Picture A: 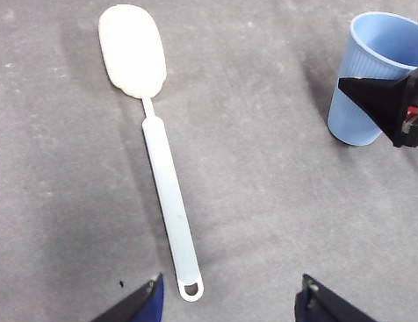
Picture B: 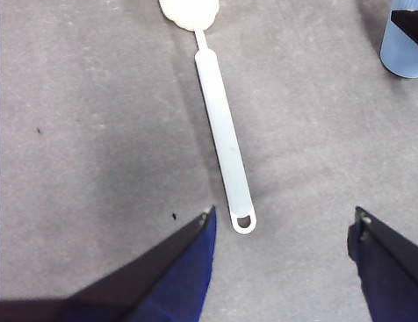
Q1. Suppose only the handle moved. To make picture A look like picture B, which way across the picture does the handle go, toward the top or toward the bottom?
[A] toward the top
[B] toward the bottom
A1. [A] toward the top

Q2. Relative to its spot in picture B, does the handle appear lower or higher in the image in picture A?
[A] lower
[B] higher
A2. [A] lower

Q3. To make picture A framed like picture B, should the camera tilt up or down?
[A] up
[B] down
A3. [B] down

